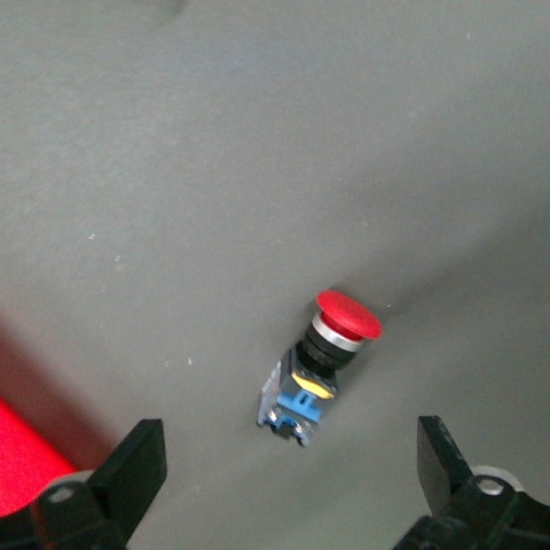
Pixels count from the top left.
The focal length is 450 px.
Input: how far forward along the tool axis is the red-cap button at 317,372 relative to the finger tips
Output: 2.9 in.
